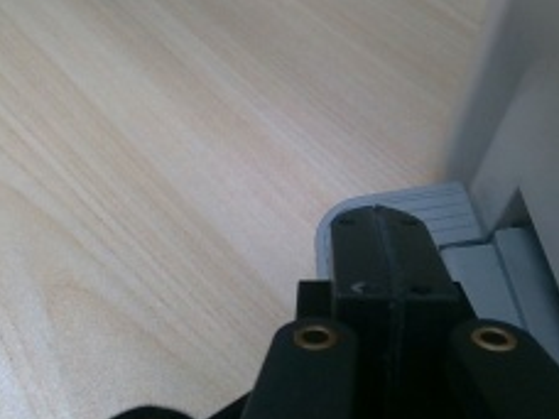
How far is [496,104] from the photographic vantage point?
0.099 meters

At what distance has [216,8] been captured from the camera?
18.5 centimetres

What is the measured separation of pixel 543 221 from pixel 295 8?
127mm

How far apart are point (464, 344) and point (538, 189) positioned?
40mm

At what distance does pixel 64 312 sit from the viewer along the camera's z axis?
4.77 inches

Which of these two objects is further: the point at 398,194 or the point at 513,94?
the point at 398,194

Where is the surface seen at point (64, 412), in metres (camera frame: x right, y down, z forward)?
(-0.043, 0.041, 0.109)

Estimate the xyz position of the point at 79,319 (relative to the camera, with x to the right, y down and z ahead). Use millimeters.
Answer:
(-44, 24, 120)

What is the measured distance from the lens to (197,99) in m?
0.160

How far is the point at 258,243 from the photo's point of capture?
0.133 metres

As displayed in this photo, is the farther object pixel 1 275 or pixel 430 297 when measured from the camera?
pixel 1 275

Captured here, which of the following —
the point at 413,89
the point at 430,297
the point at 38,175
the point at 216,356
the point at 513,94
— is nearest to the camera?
the point at 430,297

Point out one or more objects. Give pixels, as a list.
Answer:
- grey foot pedal (435,231)

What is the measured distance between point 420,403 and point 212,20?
0.482 ft

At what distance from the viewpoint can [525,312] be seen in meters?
0.094

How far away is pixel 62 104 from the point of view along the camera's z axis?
157 mm

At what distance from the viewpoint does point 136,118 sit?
0.155 metres

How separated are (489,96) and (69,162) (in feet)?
0.347
